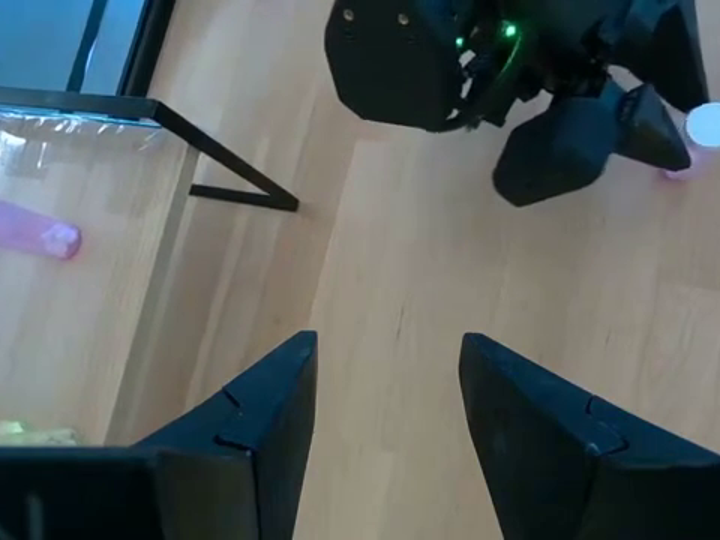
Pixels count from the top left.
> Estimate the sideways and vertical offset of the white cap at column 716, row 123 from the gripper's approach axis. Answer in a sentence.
The gripper should go 7.7 in to the right and 1.7 in up.
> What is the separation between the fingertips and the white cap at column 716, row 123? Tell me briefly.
roughly 10.7 in
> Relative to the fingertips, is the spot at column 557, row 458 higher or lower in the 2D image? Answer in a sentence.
The spot at column 557, row 458 is lower in the 2D image.
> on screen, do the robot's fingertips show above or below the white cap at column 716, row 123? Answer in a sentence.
The robot's fingertips appear below the white cap at column 716, row 123 in the shot.
